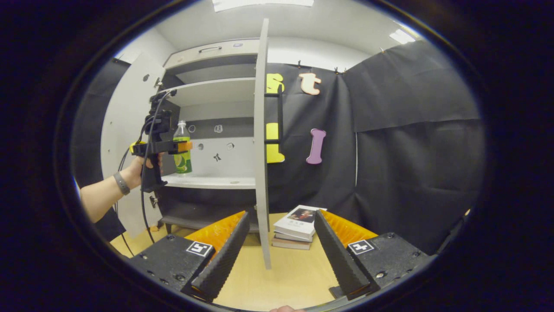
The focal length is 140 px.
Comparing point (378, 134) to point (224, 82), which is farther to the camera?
point (378, 134)

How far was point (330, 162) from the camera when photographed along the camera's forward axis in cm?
102.5

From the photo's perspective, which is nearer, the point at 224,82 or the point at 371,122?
the point at 224,82

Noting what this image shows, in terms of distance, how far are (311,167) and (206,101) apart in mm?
854

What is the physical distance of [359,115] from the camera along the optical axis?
35.53 inches

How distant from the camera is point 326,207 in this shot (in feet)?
3.394

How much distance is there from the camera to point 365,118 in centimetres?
84.7

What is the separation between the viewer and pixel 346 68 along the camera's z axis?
0.964 meters

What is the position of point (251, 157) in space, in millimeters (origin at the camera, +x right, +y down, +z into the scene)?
(-130, -9, 675)

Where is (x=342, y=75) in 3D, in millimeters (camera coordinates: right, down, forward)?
(617, -904, 978)

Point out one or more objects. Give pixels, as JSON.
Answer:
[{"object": "wooden table", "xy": [285, 281]}]

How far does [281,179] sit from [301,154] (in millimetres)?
246

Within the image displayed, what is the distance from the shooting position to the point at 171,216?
1.471ft

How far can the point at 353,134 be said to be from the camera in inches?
38.56

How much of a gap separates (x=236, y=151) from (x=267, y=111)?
441 mm

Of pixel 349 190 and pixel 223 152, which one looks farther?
pixel 349 190

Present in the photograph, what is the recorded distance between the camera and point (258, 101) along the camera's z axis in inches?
7.65

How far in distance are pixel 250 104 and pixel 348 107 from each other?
0.812m
